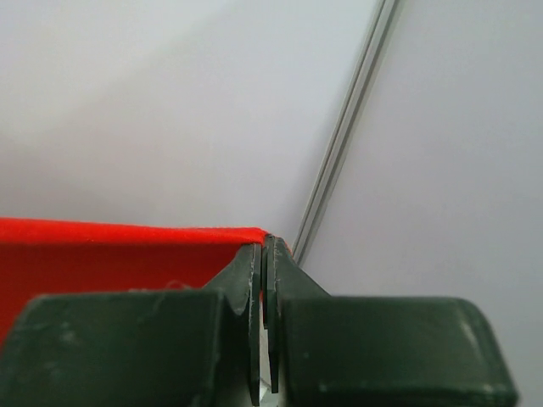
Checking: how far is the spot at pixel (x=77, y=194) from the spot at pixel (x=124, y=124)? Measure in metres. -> 0.175
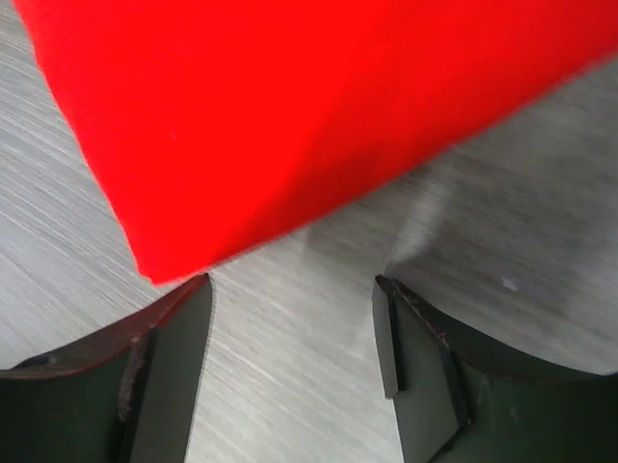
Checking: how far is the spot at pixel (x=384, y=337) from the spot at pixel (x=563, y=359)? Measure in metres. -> 0.053
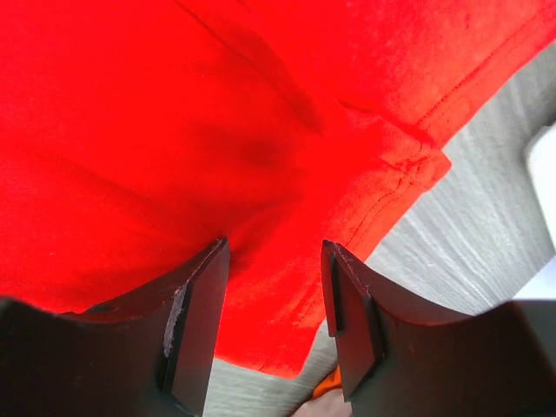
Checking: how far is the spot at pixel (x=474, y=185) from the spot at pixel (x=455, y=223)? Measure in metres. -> 0.028
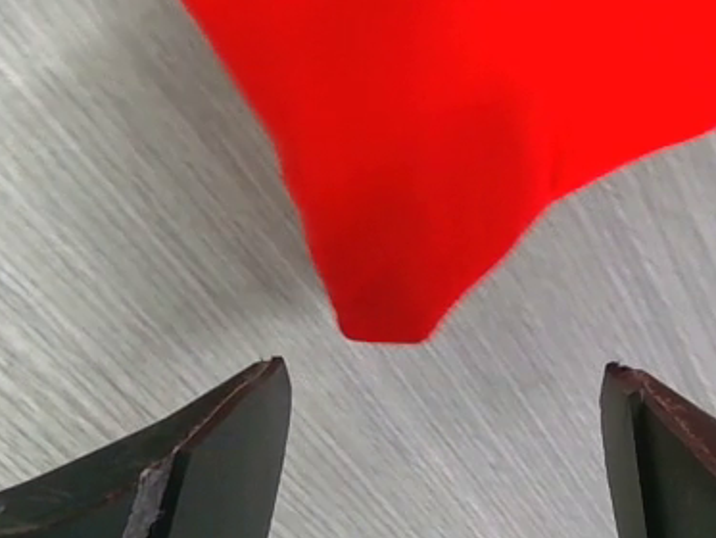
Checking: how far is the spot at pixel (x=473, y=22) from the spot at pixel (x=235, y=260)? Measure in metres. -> 0.079
